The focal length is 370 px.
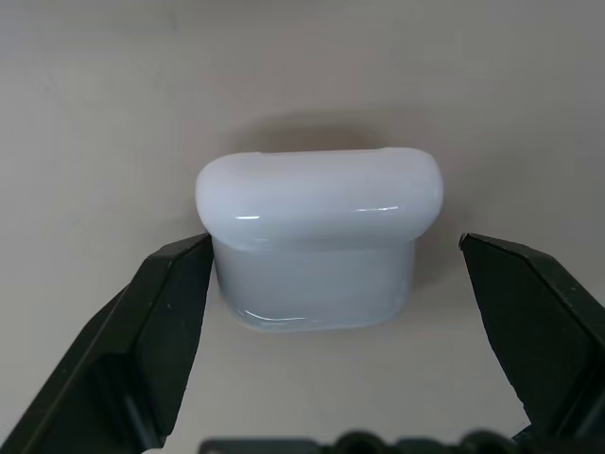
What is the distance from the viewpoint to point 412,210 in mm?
77

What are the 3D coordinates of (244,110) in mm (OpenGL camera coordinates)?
(-15, 29, -91)

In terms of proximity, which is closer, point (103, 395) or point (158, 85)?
point (103, 395)

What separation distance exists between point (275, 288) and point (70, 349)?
0.141ft

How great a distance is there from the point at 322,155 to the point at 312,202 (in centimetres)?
1.1

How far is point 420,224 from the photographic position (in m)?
0.080

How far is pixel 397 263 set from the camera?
8.8cm

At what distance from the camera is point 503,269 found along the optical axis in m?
0.081

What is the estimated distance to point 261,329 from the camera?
97 mm

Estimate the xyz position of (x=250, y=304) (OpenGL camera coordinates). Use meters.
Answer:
(-0.014, -0.019, -0.092)

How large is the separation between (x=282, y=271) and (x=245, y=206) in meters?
0.019

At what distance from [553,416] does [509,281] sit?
26 mm

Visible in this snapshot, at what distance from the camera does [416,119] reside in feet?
0.305

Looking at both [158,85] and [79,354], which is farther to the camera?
[158,85]

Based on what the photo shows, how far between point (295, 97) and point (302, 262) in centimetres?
4.0

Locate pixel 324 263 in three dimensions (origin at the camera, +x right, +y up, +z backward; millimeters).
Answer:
(4, -8, -85)

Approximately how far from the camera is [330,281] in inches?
3.45

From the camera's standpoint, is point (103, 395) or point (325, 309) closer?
point (103, 395)

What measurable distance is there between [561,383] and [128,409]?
0.249ft

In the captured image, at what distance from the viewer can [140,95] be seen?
8.8 centimetres

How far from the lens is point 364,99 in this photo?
3.59 inches
